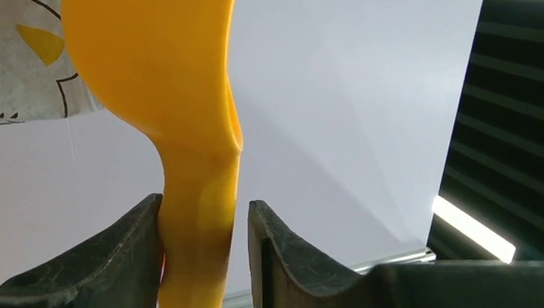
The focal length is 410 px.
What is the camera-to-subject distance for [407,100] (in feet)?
2.498

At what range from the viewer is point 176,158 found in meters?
0.108

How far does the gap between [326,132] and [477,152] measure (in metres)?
1.742

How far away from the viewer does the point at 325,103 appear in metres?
0.691

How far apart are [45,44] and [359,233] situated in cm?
76.0

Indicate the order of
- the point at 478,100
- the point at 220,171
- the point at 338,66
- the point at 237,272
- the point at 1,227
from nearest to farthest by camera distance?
the point at 220,171 < the point at 1,227 < the point at 338,66 < the point at 237,272 < the point at 478,100

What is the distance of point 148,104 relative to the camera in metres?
0.093

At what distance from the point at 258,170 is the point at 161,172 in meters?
0.164

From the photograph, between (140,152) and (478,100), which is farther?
(478,100)

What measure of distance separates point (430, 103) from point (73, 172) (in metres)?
0.634

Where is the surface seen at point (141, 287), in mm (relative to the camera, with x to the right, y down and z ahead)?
(-35, 36, 106)

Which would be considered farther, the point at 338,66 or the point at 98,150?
the point at 338,66

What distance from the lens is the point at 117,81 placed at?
0.089m

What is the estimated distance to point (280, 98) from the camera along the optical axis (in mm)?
652

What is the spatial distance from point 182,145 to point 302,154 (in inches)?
24.08

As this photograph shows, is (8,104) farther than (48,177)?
No

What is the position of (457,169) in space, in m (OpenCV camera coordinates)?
(0.969, 0.080, 2.275)

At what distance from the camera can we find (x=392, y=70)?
719 mm

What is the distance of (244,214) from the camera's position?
71.3cm

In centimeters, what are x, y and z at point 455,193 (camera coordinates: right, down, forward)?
(96.4, 21.1, 228.2)

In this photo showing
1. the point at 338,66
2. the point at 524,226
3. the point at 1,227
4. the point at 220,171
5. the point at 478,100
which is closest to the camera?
the point at 220,171

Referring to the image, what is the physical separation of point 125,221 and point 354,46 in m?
0.614

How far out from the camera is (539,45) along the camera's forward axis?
1.947 m
